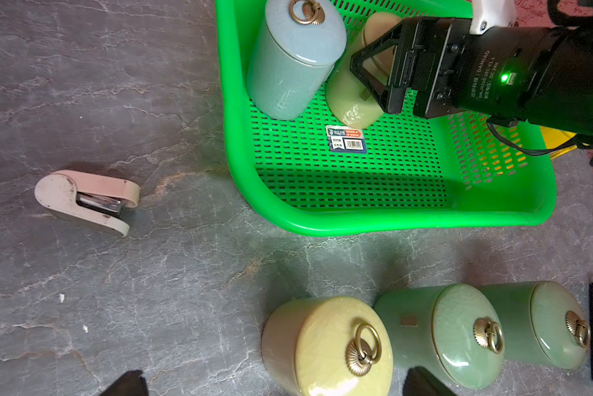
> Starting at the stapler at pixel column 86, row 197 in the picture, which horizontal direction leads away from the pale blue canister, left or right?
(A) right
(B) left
B
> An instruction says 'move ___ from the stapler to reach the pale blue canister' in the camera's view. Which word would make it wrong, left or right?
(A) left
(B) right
A
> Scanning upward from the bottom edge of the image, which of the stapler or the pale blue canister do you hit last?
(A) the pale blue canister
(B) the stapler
A
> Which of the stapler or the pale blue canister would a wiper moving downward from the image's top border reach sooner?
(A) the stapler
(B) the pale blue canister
B
